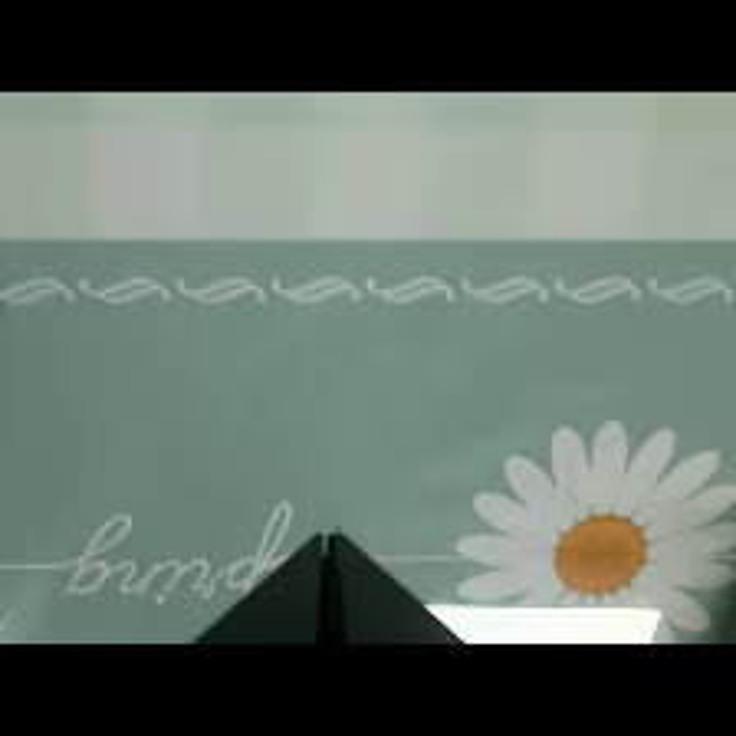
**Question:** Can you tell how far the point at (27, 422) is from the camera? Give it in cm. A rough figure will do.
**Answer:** ~30 cm

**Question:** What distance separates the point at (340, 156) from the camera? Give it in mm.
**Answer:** ~272 mm

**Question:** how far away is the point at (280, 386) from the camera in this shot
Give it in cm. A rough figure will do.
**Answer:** ~29 cm

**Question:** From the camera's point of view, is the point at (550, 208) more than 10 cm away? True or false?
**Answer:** True

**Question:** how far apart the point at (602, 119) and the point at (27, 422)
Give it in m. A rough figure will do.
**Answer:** ~0.24 m

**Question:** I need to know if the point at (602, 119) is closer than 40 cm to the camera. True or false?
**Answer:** True

